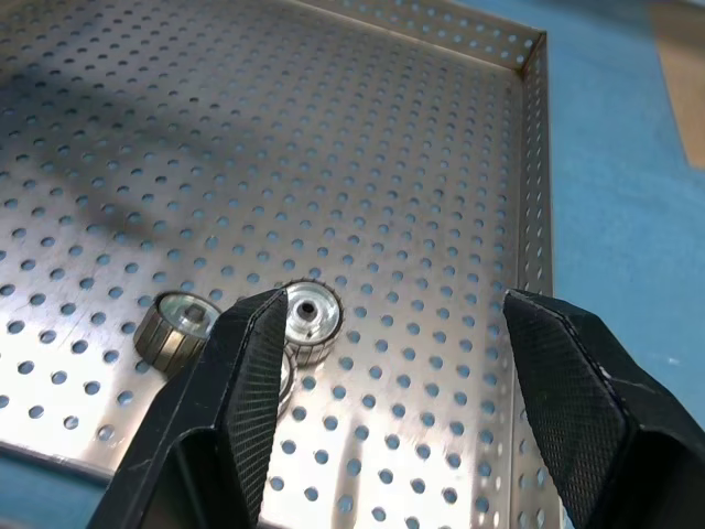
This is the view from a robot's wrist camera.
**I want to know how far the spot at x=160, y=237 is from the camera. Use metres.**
Approx. 0.233m.

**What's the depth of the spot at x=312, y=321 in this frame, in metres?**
Approx. 0.211m.

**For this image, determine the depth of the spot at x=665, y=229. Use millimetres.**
Approx. 317mm.

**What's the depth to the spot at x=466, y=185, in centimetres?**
Approx. 30.4cm.

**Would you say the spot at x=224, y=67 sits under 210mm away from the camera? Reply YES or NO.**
NO.

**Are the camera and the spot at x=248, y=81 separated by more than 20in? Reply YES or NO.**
NO.

